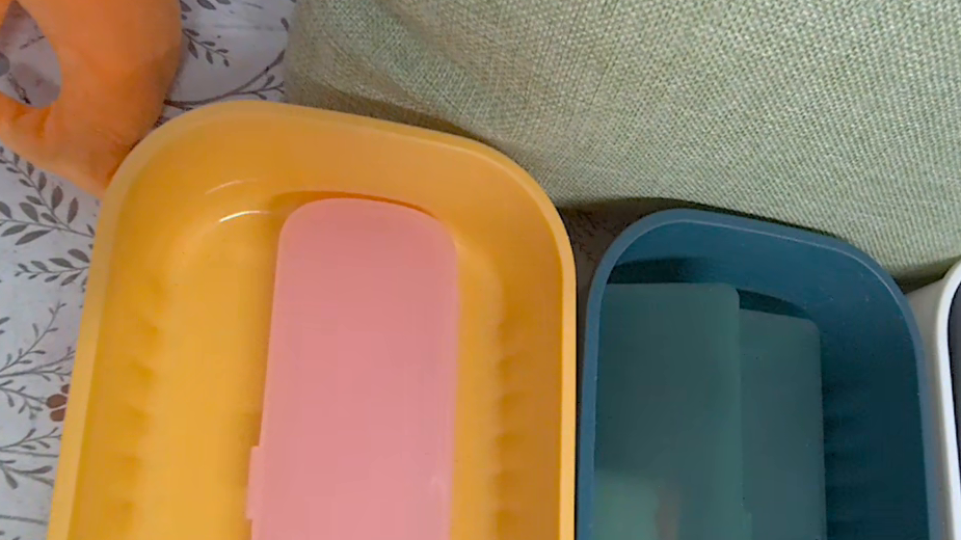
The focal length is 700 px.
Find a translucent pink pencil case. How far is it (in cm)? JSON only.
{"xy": [352, 459], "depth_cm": 27.0}
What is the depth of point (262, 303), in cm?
28.7
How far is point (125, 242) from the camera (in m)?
0.227
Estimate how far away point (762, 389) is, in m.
0.317
